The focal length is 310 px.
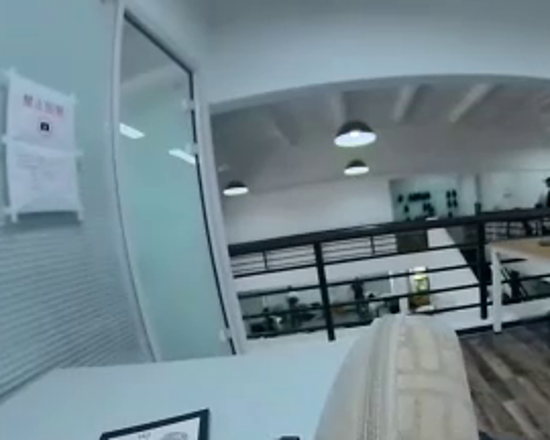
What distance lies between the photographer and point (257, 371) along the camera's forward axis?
24.93 inches

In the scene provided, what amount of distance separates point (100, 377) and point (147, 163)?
4.086ft

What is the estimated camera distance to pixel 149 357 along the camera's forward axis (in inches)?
54.87

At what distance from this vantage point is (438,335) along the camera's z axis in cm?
8.7

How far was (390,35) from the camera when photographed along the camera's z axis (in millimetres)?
2189

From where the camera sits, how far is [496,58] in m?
1.962

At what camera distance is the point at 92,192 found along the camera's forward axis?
1.307 meters

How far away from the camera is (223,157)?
4793 mm

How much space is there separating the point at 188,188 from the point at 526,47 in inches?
111.61

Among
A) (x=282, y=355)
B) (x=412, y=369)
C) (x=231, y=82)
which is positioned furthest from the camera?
(x=231, y=82)

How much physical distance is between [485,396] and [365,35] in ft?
8.701

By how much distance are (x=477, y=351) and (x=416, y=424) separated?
2278mm

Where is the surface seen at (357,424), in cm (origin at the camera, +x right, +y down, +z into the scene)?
(1.9, 5.3, 6.7)

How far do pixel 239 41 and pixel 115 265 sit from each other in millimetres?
2011

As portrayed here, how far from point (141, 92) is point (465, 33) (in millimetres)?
2319

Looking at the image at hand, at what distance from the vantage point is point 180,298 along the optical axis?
183.4 centimetres

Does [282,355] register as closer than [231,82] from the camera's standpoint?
Yes

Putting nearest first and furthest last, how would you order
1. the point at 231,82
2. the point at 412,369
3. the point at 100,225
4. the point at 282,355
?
the point at 412,369, the point at 282,355, the point at 100,225, the point at 231,82

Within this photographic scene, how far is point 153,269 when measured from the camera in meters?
1.648

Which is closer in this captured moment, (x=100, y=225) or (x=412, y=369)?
(x=412, y=369)

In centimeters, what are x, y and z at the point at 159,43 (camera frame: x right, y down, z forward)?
(-76.4, -111.3, 194.9)

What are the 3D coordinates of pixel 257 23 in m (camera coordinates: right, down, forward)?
(-0.212, -1.599, 2.468)

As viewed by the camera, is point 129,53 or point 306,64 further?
point 306,64
